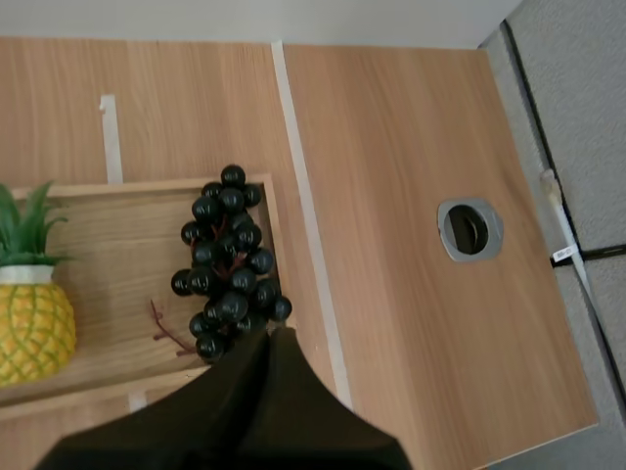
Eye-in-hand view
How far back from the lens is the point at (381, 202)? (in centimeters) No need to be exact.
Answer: Approx. 38 centimeters
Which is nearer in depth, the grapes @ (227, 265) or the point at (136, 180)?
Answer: The grapes @ (227, 265)
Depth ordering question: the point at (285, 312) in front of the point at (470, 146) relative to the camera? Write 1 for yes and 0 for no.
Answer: 1
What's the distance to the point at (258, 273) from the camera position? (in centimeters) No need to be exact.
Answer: Approx. 28 centimeters
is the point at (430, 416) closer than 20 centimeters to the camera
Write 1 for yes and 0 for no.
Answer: 0
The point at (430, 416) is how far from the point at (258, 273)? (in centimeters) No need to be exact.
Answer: Approx. 21 centimeters
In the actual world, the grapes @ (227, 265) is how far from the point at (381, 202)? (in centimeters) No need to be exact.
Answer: Approx. 18 centimeters
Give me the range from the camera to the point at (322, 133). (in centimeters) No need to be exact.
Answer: Approx. 38 centimeters
